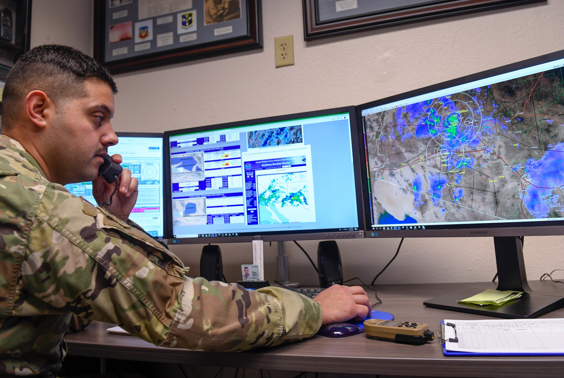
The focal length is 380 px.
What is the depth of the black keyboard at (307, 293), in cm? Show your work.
Opposite edges: (289, 288), (326, 288)
Physical size ≈ 9.7 cm
Apparent size = 326 - 289 = 37 px
Distance = focal length · physical size / apparent size = 380 · 9.7 / 37 = 99.6 cm
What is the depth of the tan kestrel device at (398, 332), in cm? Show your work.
Opposite edges: (364, 327), (434, 336)
Physical size ≈ 11.8 cm
Apparent size = √((434 - 364)² + (336 - 327)²) = 71 px
Distance = focal length · physical size / apparent size = 380 · 11.8 / 71 = 63.2 cm
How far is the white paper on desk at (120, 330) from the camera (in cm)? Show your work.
Opposite edges: (107, 331), (131, 334)
Physical size ≈ 5.2 cm
Apparent size = √((131 - 107)² + (334 - 331)²) = 24 px
Distance = focal length · physical size / apparent size = 380 · 5.2 / 24 = 82.3 cm
